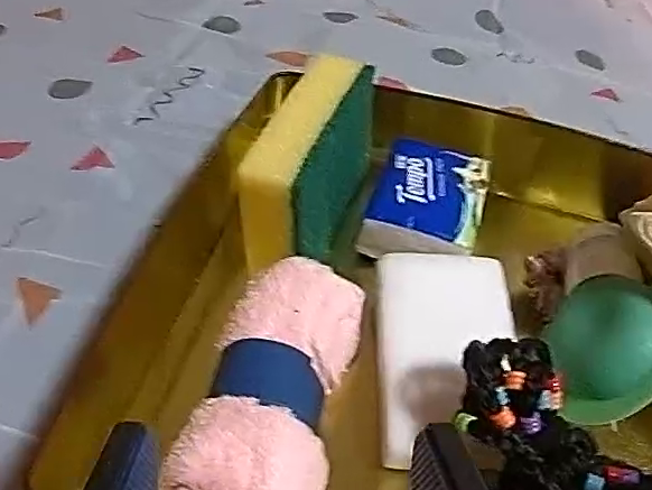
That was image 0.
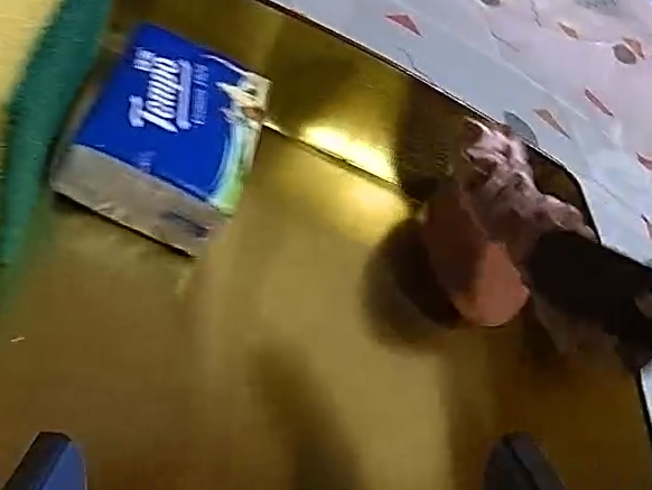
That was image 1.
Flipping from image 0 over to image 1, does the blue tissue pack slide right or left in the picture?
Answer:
left
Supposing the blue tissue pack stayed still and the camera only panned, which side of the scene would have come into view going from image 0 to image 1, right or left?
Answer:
right
